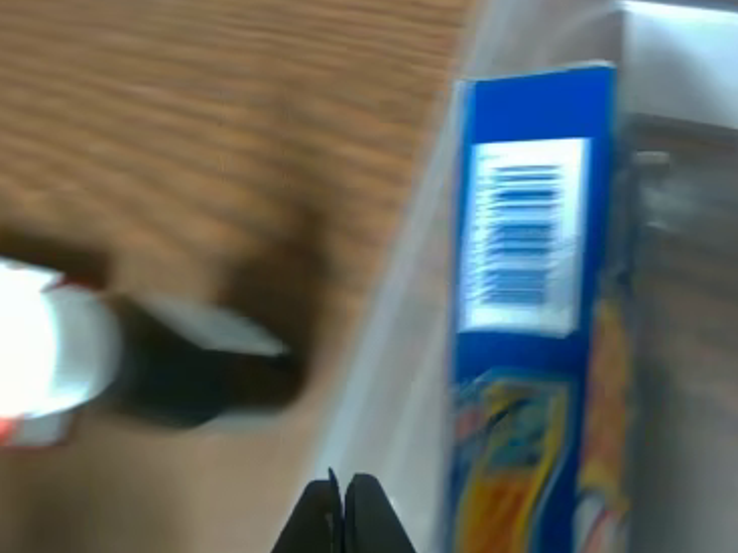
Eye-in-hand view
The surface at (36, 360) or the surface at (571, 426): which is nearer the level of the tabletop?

the surface at (571, 426)

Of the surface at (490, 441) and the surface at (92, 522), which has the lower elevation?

the surface at (92, 522)

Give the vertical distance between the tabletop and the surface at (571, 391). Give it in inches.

about 3.0 in

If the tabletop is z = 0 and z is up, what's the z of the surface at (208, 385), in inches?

about 2.2 in

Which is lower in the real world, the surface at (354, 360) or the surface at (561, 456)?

the surface at (354, 360)

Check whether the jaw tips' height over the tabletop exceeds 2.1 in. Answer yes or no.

yes

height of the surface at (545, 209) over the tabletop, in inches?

about 3.1 in

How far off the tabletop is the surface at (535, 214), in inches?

about 3.1 in

